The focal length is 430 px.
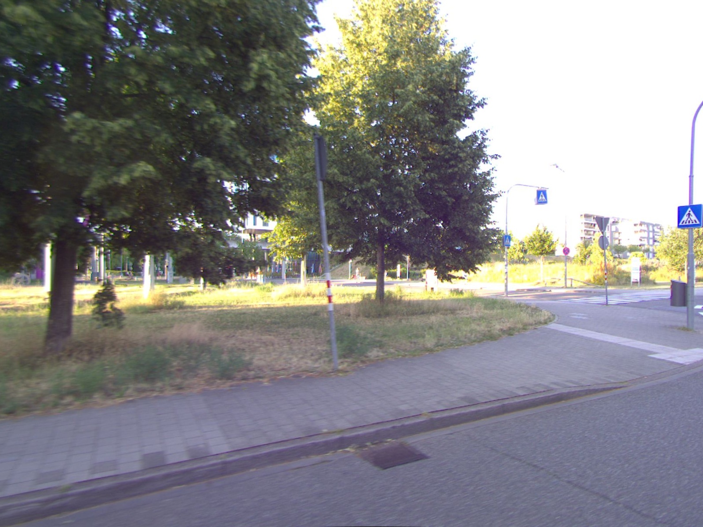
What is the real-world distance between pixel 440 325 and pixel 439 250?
15.3ft

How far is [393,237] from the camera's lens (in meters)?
13.1

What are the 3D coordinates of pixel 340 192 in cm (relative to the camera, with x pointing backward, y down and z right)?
(-1441, -226, -35)

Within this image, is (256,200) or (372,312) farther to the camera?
(372,312)

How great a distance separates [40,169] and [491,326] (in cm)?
829

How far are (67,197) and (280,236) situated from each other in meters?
16.7

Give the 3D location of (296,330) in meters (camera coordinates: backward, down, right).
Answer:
(-9.39, 1.40, -1.16)

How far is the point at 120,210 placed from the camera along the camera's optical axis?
5.07 m

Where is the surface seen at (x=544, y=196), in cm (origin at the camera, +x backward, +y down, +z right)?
(-2453, -375, 1121)

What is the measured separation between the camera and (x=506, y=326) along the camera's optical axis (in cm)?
965

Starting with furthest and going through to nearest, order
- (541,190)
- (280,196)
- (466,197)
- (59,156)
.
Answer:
(541,190), (466,197), (280,196), (59,156)

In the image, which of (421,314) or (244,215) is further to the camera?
(421,314)

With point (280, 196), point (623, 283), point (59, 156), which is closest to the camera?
point (59, 156)

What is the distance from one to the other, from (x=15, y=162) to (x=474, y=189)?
11.2 meters

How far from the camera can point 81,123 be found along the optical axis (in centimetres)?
434

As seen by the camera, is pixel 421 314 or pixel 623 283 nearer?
pixel 421 314

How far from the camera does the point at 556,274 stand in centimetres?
3255

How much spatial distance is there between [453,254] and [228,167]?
9.36 meters

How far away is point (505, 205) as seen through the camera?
23.8 m

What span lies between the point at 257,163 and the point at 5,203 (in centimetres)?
370

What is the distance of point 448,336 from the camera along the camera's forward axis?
8.33 meters

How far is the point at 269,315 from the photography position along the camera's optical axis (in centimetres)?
1219

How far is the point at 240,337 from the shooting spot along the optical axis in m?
8.74
